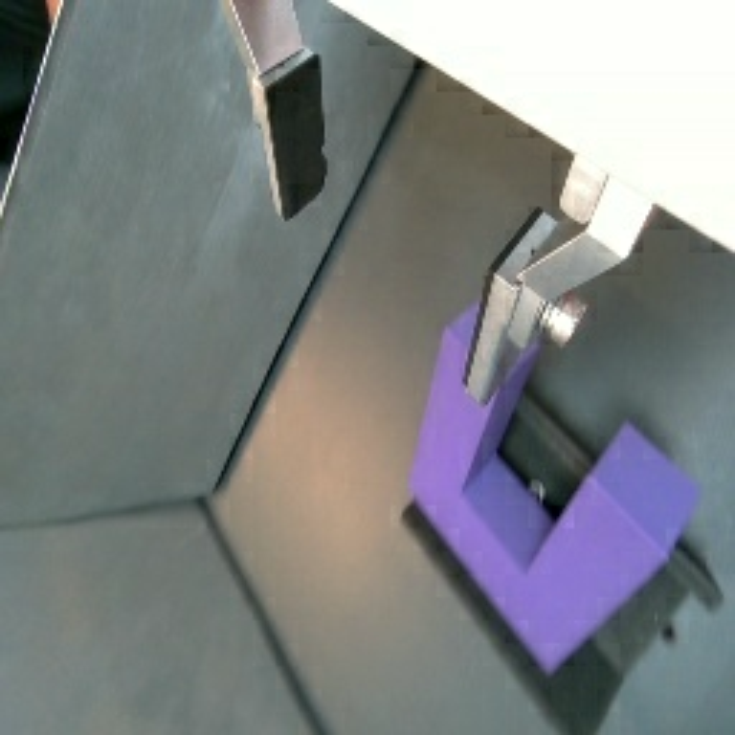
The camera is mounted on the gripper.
**depth check: the surface at column 211, row 532 vs the surface at column 503, row 202, which is farther**
the surface at column 211, row 532

**Depth reading at the surface at column 512, row 420 in centimetres? A rough figure will do.**
26 cm

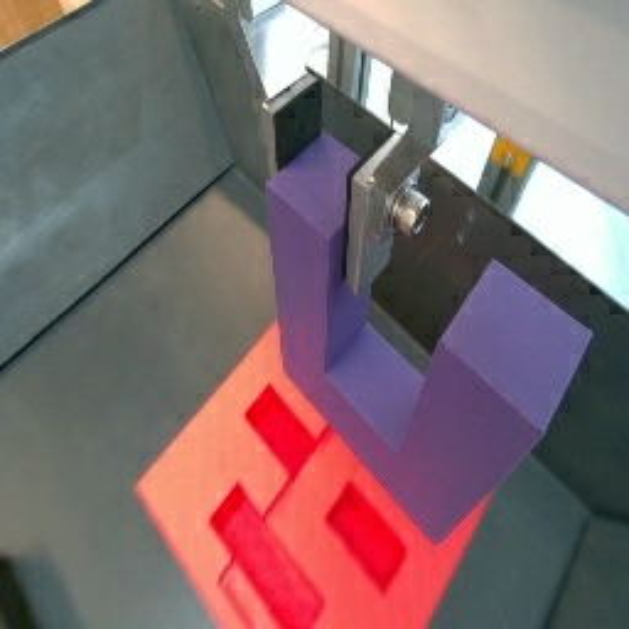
**depth check: the surface at column 399, row 394 vs the surface at column 195, row 173, which is farther**
the surface at column 195, row 173

**Depth reading at the surface at column 57, row 519 in centimetres? A rough figure will do.**
37 cm

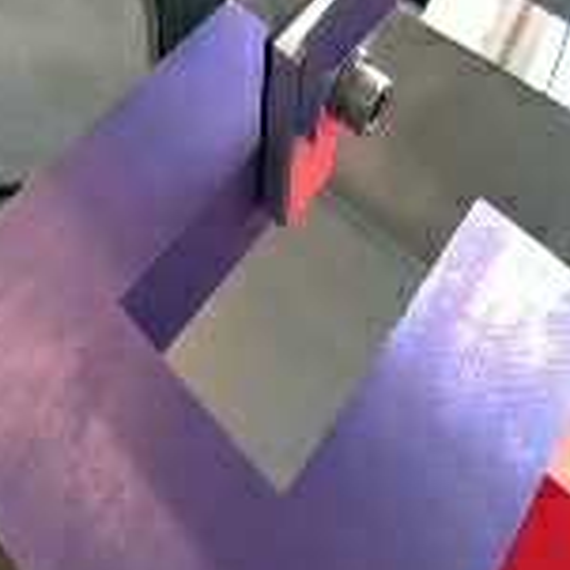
**depth check: the surface at column 254, row 58 vs the surface at column 492, row 303, which is farther**
the surface at column 254, row 58

**Depth reading at the surface at column 458, row 69 in centimetres? A rough figure will do.**
55 cm

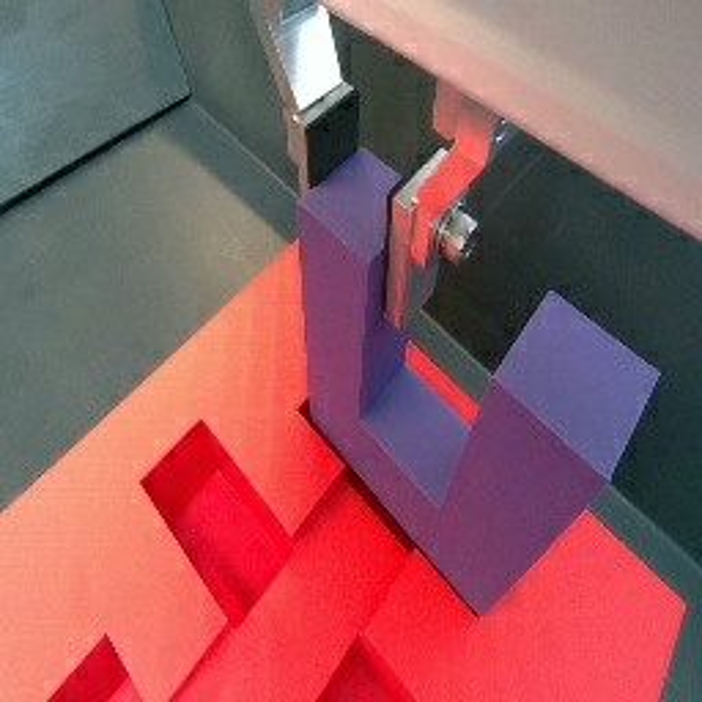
**depth check: the surface at column 220, row 26 vs the surface at column 160, row 610, which is farther**
the surface at column 220, row 26

**Depth reading at the surface at column 442, row 377 in centimetres? A rough figure will do.**
22 cm

